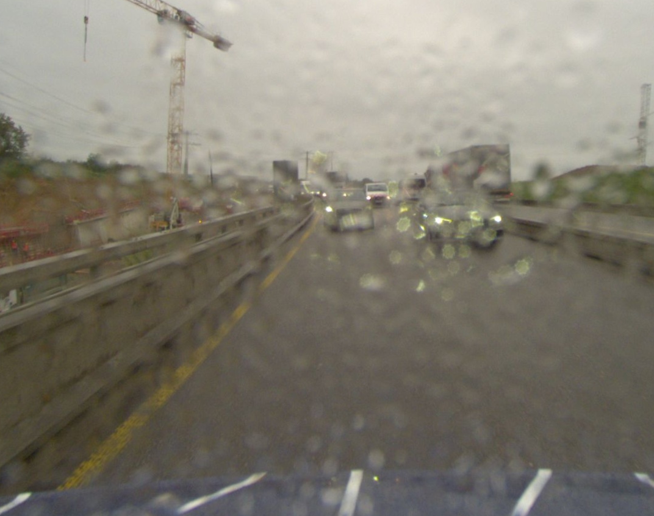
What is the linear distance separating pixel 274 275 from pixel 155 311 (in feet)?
16.7

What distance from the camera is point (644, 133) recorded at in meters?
55.6

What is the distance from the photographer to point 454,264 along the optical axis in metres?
11.2

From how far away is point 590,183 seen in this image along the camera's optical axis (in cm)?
4431

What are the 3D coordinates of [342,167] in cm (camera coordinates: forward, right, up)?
(5661, 181, 940)

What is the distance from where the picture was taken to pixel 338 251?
1419cm

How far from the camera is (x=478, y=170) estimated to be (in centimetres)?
3354

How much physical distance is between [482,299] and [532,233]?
7079 millimetres

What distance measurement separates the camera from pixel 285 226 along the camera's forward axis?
15.3 meters

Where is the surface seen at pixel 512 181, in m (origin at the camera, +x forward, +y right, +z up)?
(33.61, 11.62, 4.76)

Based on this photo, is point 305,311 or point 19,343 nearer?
point 19,343

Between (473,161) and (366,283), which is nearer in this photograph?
(366,283)

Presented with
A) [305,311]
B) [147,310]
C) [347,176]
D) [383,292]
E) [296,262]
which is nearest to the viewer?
[147,310]

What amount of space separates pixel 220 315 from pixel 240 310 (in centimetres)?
33

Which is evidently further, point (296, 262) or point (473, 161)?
point (473, 161)

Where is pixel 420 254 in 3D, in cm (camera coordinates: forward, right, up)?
(1281, 220, 10)

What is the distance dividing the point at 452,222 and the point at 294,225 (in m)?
6.83

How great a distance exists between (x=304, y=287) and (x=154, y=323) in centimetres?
409

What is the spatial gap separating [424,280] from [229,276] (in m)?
3.29

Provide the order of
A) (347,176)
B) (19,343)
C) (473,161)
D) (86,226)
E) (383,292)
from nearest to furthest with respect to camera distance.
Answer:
1. (19,343)
2. (383,292)
3. (473,161)
4. (347,176)
5. (86,226)

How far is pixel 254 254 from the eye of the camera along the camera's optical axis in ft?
36.1

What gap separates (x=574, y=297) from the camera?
7721 millimetres

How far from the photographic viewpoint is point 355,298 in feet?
27.5
